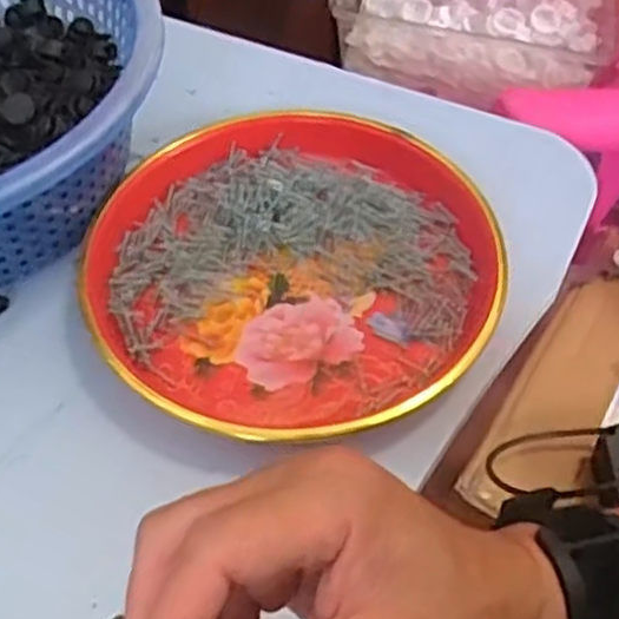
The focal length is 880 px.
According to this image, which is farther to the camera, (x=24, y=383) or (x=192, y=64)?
(x=192, y=64)

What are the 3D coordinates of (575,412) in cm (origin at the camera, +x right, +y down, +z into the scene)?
(22.4, 8.6, 75.0)

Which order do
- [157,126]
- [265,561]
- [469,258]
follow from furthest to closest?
[157,126], [469,258], [265,561]

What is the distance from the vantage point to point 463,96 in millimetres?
1005

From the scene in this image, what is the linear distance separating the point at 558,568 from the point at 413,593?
0.063 metres

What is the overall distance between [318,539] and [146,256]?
0.286 metres

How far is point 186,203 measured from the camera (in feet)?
1.691

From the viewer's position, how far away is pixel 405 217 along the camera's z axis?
1.653ft

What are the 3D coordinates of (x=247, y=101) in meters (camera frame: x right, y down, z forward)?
(-0.042, -0.140, 0.584)

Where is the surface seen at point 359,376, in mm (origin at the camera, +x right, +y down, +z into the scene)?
(25, 34, 449)

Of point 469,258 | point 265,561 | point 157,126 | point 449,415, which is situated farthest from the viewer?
point 157,126

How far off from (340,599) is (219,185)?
1.059ft

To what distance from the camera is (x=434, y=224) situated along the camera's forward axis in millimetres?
506

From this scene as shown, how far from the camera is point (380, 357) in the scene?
45.6 centimetres

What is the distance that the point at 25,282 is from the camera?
0.486m

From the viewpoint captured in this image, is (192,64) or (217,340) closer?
(217,340)

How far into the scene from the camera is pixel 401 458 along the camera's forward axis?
0.426 m

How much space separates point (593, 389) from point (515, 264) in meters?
0.300

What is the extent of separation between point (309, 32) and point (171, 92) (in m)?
1.049

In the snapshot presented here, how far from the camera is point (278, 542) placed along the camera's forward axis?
23.5 centimetres

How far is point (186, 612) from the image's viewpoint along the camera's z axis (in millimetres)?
232

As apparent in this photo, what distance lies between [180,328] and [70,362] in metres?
0.060

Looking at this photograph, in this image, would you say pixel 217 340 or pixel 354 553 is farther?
pixel 217 340
